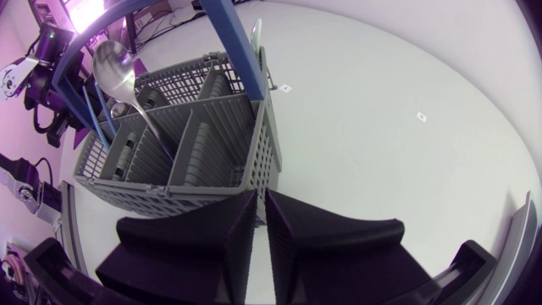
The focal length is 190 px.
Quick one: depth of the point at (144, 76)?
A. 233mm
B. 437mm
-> A
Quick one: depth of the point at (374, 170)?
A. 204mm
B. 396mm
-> A
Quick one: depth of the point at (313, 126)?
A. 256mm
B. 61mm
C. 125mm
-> A
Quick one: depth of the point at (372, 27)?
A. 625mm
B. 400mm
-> B
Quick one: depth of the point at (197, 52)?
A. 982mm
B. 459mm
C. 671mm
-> B
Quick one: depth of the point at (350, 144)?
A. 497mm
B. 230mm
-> B
